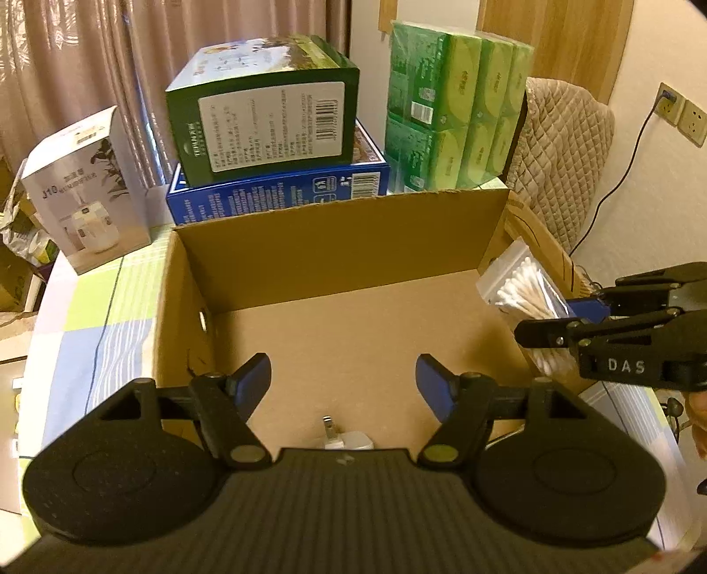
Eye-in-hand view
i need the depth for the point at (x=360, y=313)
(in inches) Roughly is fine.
14 in
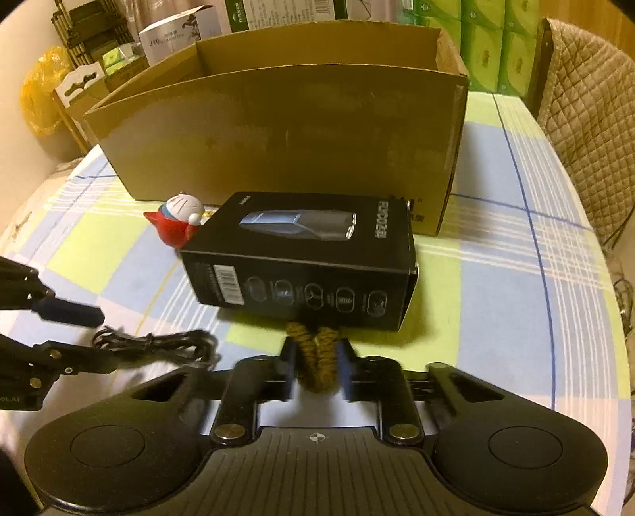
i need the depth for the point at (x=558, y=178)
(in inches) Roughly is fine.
10 in
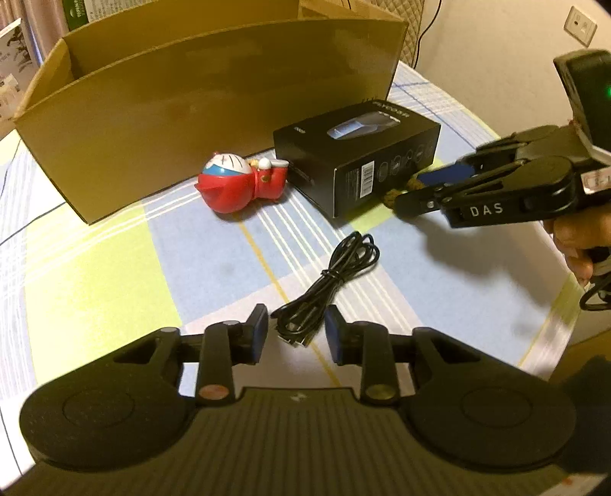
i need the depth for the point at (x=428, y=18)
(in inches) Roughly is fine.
26 in
